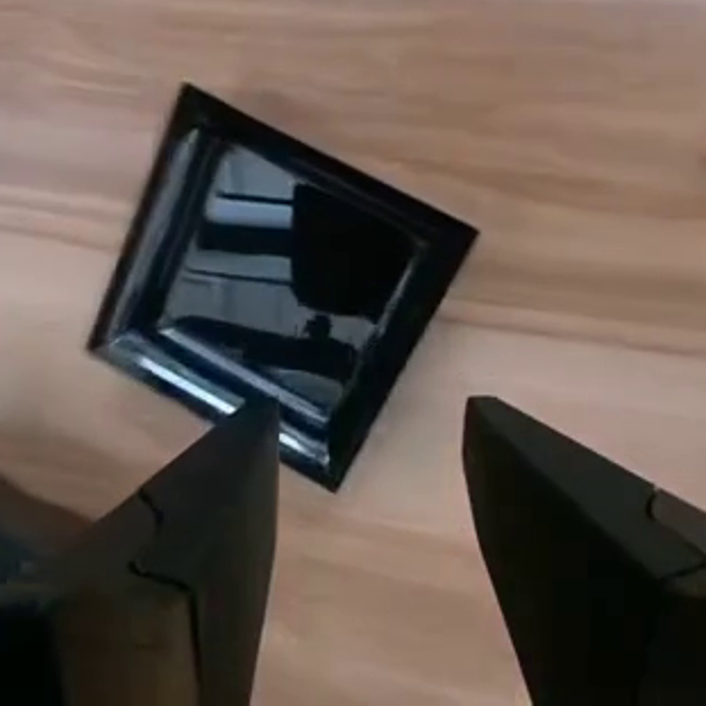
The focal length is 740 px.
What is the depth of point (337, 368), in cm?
15.8
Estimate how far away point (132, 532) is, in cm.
6.6
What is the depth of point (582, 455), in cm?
8.3
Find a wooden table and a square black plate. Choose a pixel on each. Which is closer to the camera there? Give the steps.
Wooden table: pixel (661, 96), depth: about 13.5 cm
Square black plate: pixel (280, 275), depth: about 15.7 cm
Depths: 13.5 < 15.7
Answer: wooden table
